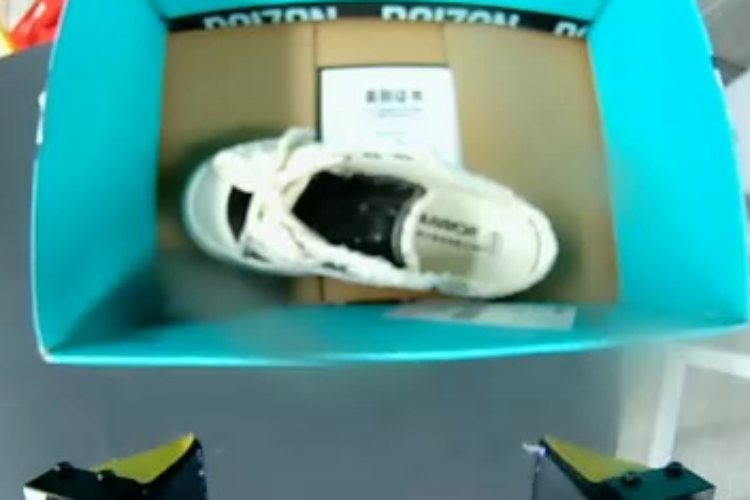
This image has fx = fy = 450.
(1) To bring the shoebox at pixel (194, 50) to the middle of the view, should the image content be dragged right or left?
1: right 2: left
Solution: 1: right
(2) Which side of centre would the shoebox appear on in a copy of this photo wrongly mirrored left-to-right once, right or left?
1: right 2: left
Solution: 1: right
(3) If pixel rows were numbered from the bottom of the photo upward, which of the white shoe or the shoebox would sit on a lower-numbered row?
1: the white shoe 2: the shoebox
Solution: 1: the white shoe
